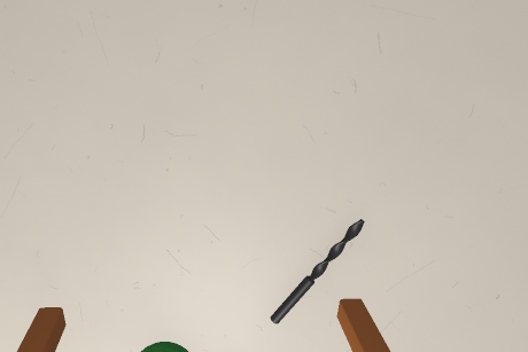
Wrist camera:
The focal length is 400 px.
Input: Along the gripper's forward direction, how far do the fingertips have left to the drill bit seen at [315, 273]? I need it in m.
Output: around 0.052 m
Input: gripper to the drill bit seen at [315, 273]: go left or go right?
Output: right
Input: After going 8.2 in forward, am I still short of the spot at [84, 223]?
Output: nope
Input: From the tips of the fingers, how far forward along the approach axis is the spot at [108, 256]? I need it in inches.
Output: around 3.2 in
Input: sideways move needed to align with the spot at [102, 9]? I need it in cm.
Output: left by 4.5 cm
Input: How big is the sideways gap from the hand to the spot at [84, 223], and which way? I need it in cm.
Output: left by 6.6 cm
